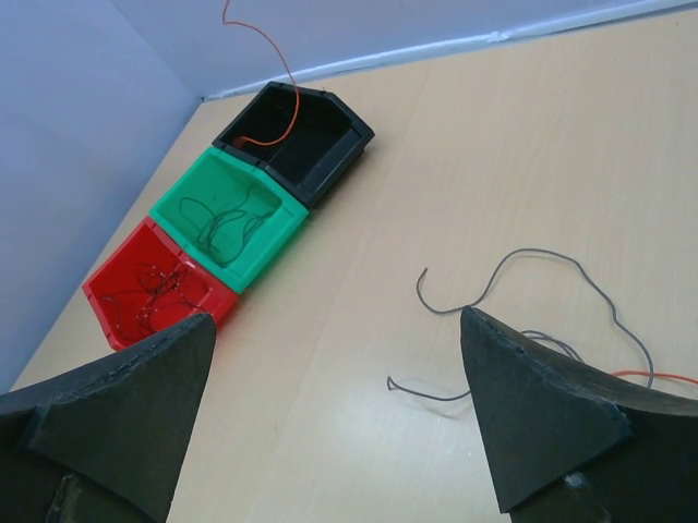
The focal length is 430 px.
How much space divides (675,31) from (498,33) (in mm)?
192

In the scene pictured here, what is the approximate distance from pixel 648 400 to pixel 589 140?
1.273 ft

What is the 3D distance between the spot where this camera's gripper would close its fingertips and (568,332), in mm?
236

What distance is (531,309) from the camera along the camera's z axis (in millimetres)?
336

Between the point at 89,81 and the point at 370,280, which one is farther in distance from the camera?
the point at 89,81

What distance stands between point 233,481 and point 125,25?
0.806m

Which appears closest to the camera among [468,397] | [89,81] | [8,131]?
[468,397]

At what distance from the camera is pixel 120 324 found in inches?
19.40

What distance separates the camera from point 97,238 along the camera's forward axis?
0.772 metres

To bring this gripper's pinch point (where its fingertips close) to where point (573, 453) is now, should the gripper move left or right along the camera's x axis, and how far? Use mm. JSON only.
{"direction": "right", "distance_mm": 44}

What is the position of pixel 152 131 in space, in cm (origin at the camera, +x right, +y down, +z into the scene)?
(-38.9, -26.1, 83.7)

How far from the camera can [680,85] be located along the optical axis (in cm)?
37.6

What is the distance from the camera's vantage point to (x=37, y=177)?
689 mm

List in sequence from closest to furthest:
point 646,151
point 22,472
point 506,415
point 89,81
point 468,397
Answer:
point 22,472, point 506,415, point 468,397, point 646,151, point 89,81

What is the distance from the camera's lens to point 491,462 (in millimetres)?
119

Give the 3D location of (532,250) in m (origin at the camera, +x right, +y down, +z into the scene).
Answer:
(0.152, -0.012, 0.360)

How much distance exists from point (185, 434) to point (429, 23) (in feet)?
1.968

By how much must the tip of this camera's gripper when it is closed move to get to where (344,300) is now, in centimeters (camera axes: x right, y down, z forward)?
(-0.2, 1.6, 27.9)

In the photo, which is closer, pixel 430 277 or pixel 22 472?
pixel 22 472

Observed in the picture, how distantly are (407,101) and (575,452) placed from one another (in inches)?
20.86

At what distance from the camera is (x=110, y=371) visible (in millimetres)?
92

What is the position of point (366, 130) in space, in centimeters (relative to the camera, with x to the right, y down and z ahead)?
(1.8, -15.2, 48.8)

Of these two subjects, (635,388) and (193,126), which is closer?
(635,388)

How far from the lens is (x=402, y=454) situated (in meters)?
0.325

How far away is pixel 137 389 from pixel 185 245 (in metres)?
0.394

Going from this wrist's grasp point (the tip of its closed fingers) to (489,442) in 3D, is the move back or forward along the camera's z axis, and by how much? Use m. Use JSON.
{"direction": "back", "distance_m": 0.029}

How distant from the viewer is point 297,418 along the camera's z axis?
38.4 centimetres
